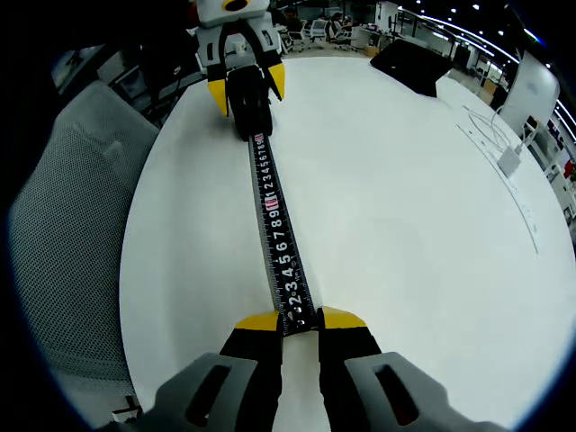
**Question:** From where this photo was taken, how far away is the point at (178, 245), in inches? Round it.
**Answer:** About 6 inches.

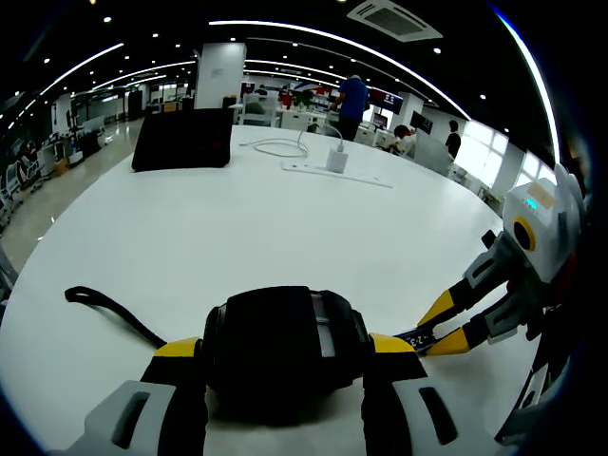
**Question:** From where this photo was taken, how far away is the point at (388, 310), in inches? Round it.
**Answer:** About 7 inches.

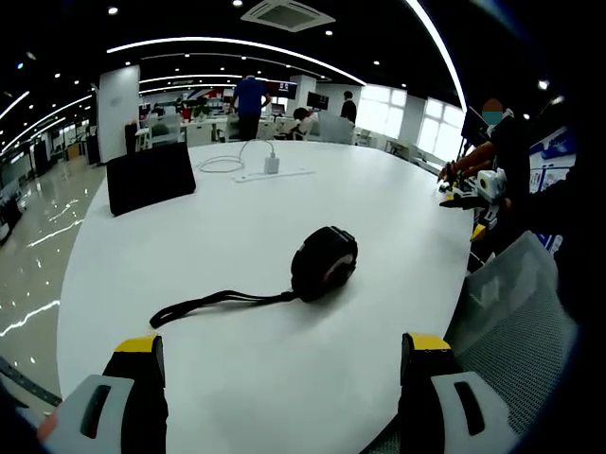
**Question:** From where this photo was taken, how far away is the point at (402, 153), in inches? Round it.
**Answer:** About 162 inches.

